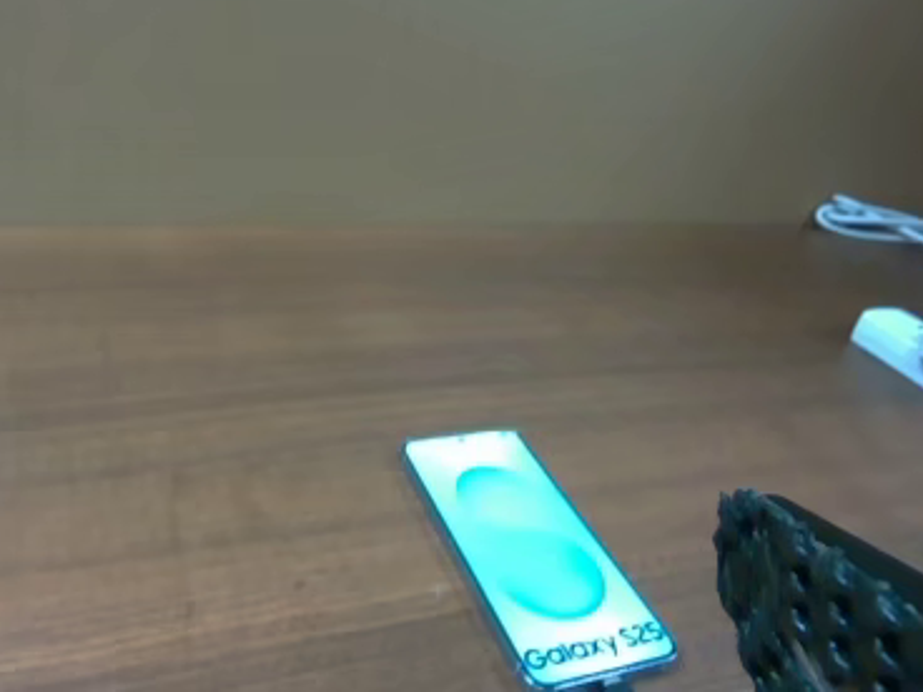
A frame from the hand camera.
How long is a straight line from the fingertips to the phone at pixel x=575, y=620?
(A) 16.4 centimeters
(B) 9.5 centimeters
(C) 28.5 centimeters
(D) 49.5 centimeters
(C) 28.5 centimeters
